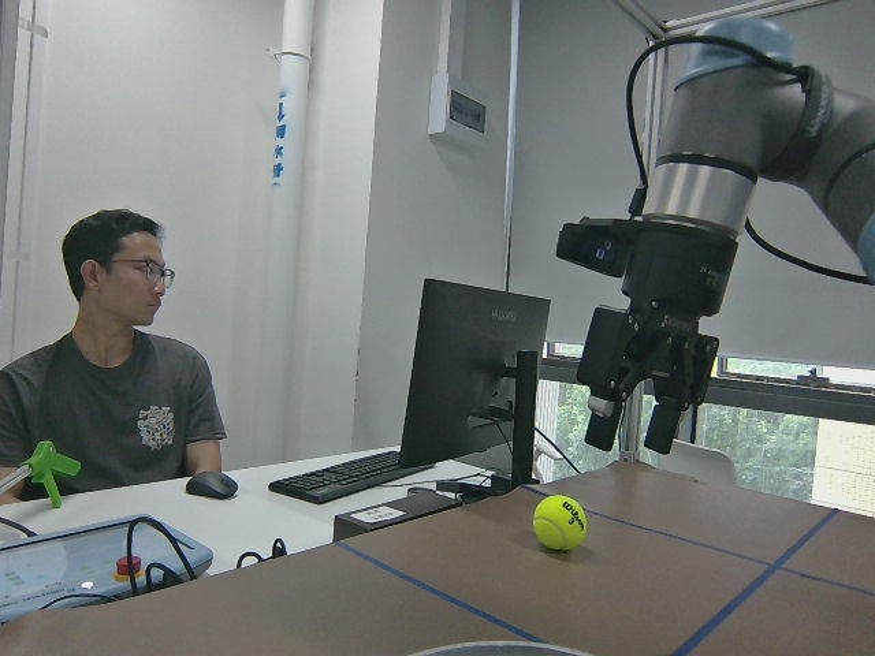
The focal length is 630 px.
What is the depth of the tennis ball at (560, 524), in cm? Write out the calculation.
Actual size ~ 6.8 cm
Opposite edges: (560, 495), (560, 550)
Size in pixels = 550 - 495 = 55 px
Distance = focal length * actual size / size in pixels = 630 * 6.8 / 55 = 77.9 cm
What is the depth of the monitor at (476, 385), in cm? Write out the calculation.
Actual size ~ 31.4 cm
Opposite edges: (467, 453), (490, 290)
Size in pixels = sqrt((490 - 467)**2 + (453 - 290)**2) = 165 px
Distance = focal length * actual size / size in pixels = 630 * 31.4 / 165 = 119.9 cm
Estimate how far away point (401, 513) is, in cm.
102.1
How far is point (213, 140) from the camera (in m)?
2.457
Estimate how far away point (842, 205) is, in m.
0.455
